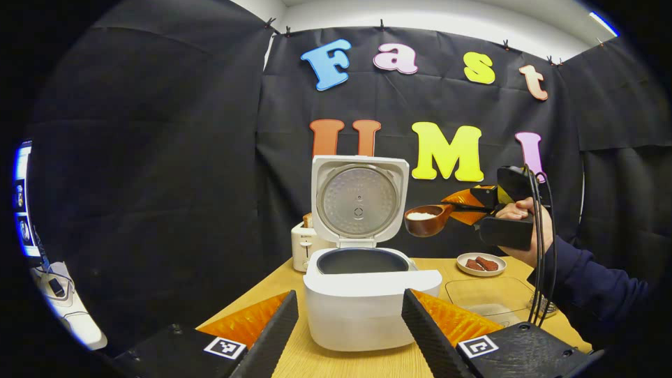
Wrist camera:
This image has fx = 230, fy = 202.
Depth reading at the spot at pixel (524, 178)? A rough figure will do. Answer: 22 centimetres
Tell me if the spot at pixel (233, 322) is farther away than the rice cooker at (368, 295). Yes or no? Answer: no
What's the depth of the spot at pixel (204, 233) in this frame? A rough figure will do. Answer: 78 centimetres
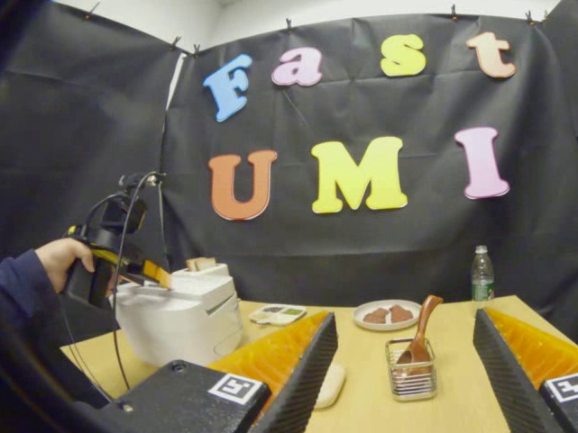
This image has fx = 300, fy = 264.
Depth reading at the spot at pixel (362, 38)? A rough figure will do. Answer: 99 centimetres
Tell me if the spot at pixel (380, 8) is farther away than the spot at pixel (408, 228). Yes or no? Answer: yes
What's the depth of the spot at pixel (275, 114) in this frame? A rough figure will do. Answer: 113 centimetres
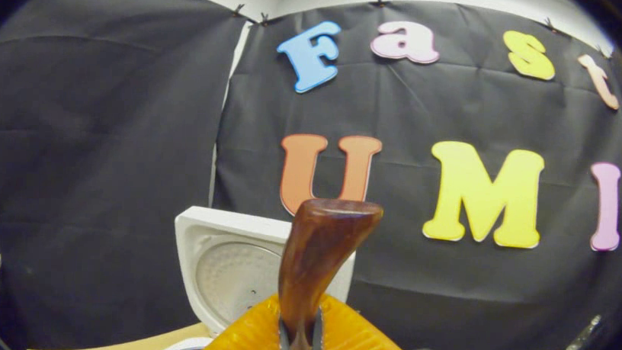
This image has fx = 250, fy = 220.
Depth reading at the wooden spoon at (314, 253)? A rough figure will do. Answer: 8 centimetres
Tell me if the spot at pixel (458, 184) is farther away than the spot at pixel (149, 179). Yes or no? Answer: no
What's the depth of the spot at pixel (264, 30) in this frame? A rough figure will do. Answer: 87 centimetres
